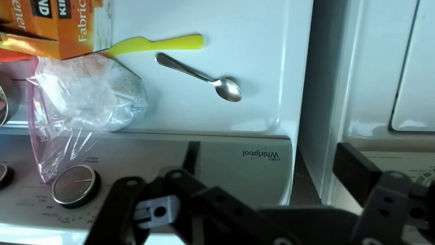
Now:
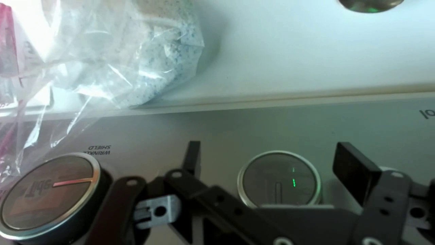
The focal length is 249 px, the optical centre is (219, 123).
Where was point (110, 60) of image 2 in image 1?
[96, 112]
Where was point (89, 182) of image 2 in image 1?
[90, 181]
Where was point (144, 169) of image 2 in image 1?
[114, 173]
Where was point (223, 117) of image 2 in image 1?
[156, 145]
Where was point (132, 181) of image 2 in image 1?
on the gripper
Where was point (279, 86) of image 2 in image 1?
[188, 128]
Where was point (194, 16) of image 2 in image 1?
[141, 93]
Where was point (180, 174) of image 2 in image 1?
on the gripper
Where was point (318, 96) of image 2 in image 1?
[208, 134]
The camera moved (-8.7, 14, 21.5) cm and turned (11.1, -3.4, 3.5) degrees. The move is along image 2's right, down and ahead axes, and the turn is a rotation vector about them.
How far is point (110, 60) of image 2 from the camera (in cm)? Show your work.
Same point in image 1: (96, 112)
Lens distortion: small
Corrected for the turn = (96, 112) rotated by (-11.1, 3.4, -3.5) degrees = (113, 167)
Parallax in y = 167 - 60 = 107 px
Pixels from centre = 167 - 123 = 44 px
Depth = (focal length * move down - pixels from centre * move ahead) / parallax = (249 * 14 - 44 * 21.5) / 107 = (3486 - 946) / 107 = 2540 / 107 = 23.7 cm
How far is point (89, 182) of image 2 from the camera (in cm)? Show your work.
Same point in image 1: (90, 181)
Lens distortion: small
Corrected for the turn = (90, 181) rotated by (-11.1, 3.4, -3.5) degrees = (105, 240)
Parallax in y = 240 - 182 = 58 px
Pixels from centre = 240 - 123 = 117 px
Depth = (focal length * move down - pixels from centre * move ahead) / parallax = (249 * 14 - 117 * 21.5) / 58 = (3486 - 2515.5) / 58 = 970.5 / 58 = 16.7 cm
